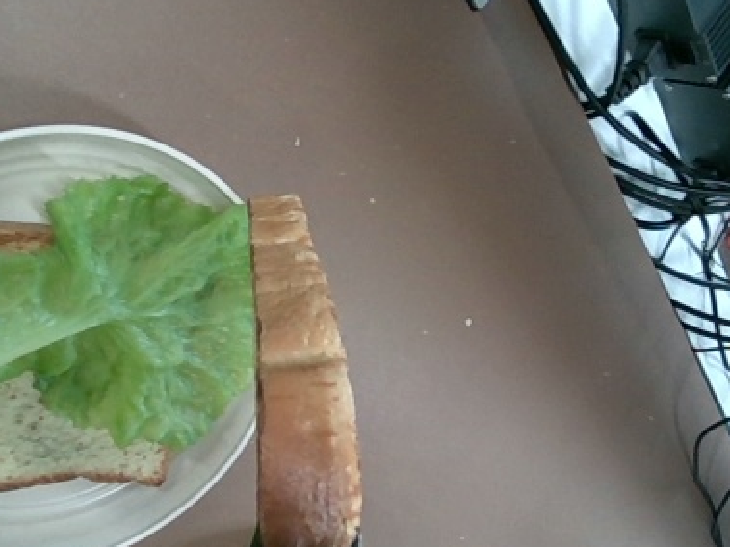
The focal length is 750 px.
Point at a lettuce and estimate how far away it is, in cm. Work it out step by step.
Position in the image: (126, 316)
Opposite edges: (52, 408), (60, 194)
Span in the image = sqrt((60 - 52)^2 + (408 - 194)^2) = 214 px
Physical span ≈ 8.7 cm
Depth = focal length * physical span / span in the image = 750 * 8.7 / 214 = 30.5 cm
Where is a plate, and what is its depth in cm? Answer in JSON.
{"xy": [41, 528], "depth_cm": 33.1}
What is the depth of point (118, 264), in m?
0.29
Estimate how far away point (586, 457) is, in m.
0.61
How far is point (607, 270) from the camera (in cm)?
54.6
